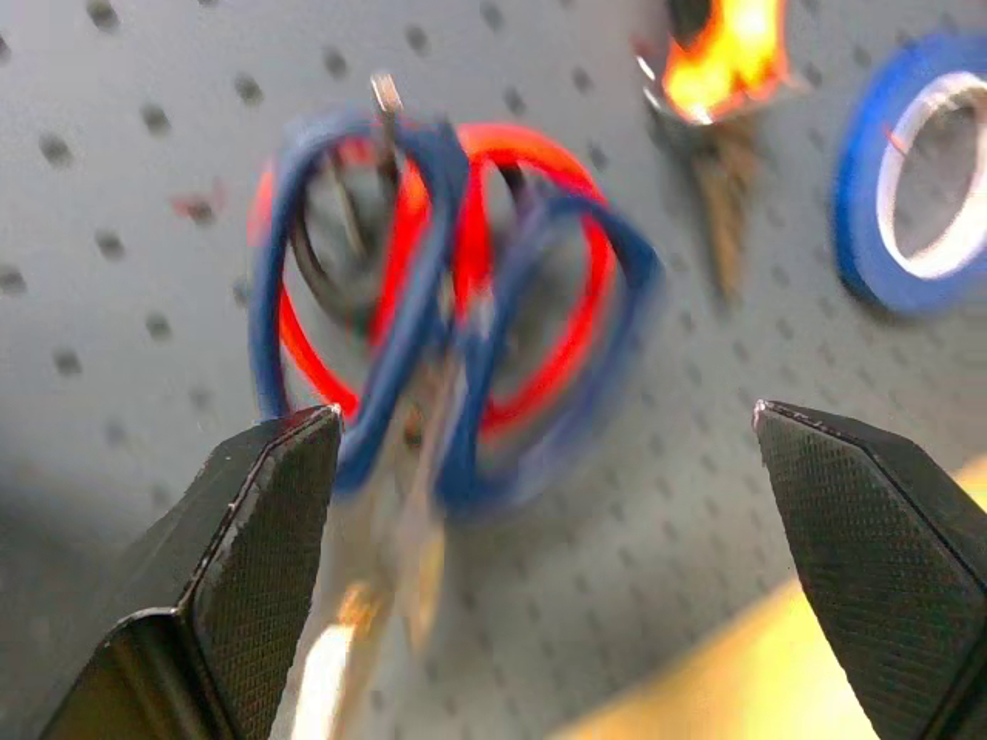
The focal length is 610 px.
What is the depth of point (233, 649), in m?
0.064
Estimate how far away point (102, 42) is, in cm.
14.4
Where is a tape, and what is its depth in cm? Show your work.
Pixel: (933, 76)
Endpoints: (909, 45), (909, 315)
Span in the image = 315 - 45 = 270 px
True span ~ 11.4 cm
Depth = focal length * true span / span in the image = 610 * 11.4 / 270 = 25.8 cm
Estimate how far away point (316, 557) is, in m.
0.092
